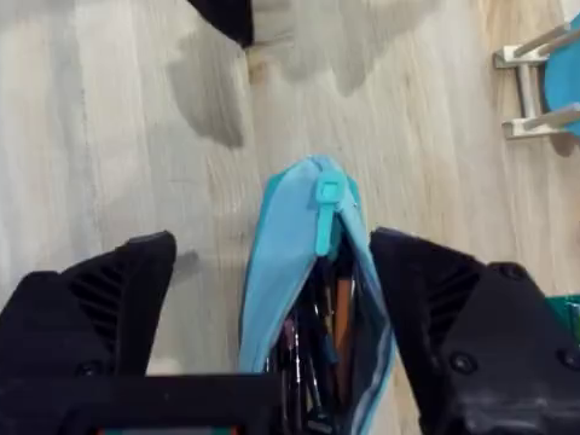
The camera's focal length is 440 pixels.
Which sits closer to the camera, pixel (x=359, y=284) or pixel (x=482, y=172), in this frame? pixel (x=359, y=284)
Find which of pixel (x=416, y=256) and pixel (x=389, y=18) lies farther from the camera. pixel (x=389, y=18)
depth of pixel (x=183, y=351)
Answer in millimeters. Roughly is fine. 358
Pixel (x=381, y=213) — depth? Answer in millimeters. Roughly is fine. 396
